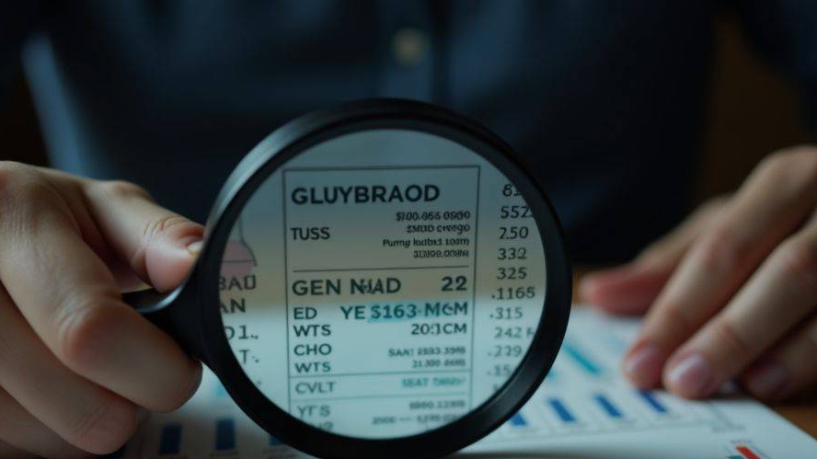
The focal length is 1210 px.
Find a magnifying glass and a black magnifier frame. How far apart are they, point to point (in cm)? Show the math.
Magnifying glass: at (375, 285), depth ≈ 30.5 cm
Black magnifier frame: at (226, 211), depth ≈ 28.3 cm
Gap in the image plane ≈ 3.9 cm
Depth gap = 30.5 - 28.3 = 2.2 cm
Straight-line distance = √(gap in the image plane² + depth gap²) = √(3.9² + 2.2²) = 4.5 cm
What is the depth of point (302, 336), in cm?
30.6
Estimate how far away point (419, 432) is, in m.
0.318
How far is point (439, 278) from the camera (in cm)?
30.8
